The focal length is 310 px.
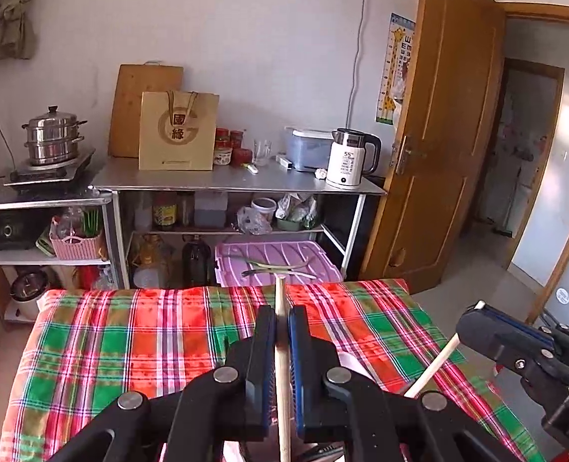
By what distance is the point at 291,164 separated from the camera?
148.1cm

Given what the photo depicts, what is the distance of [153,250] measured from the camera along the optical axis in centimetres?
143.1

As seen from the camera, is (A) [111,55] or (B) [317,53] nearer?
(A) [111,55]

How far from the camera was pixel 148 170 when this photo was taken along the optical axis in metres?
1.14

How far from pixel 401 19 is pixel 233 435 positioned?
1.98 metres

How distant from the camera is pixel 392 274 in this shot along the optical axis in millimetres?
1668

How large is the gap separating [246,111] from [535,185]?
8.372ft

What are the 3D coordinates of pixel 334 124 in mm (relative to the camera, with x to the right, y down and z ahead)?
(276, -582, 1605)

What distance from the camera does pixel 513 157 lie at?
118.39 inches

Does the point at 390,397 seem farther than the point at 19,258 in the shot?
No

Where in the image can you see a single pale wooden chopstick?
(282,379)

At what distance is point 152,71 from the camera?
1178 millimetres

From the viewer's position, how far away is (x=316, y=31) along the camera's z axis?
1.34 m

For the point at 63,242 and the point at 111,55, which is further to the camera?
the point at 111,55

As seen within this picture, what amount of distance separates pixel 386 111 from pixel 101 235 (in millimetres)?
1609

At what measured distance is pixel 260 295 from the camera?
59.6 cm

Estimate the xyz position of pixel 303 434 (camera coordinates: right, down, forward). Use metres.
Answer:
(0.005, 0.050, 0.065)

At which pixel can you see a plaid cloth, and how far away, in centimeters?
(127,334), 44.0 centimeters

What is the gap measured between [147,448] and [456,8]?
173.0 centimetres
